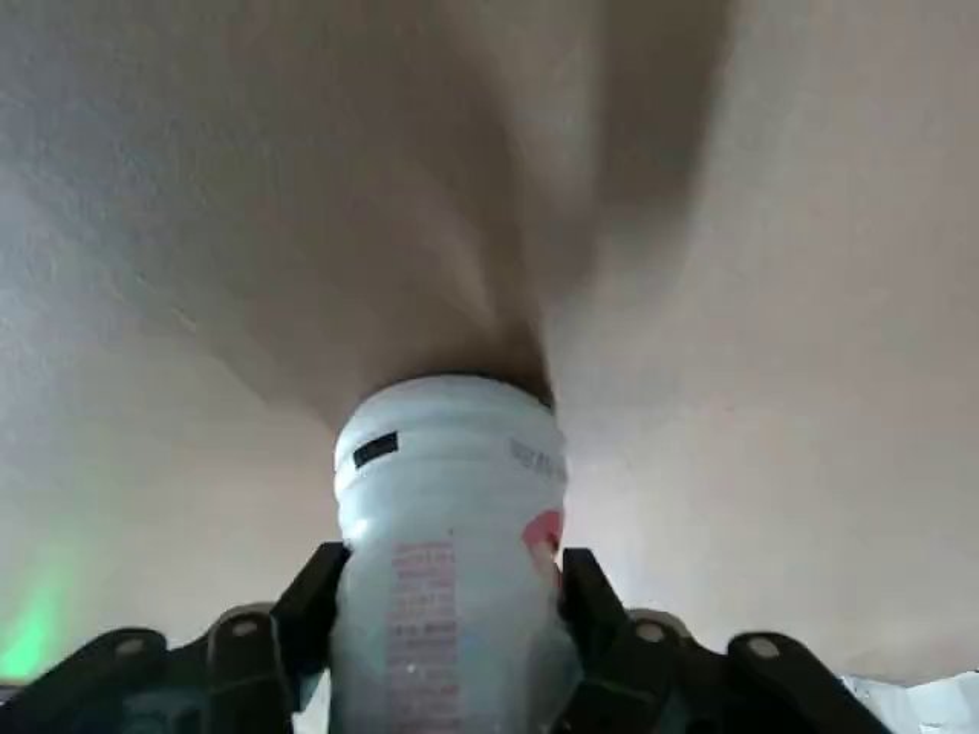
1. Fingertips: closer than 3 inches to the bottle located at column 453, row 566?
Yep.
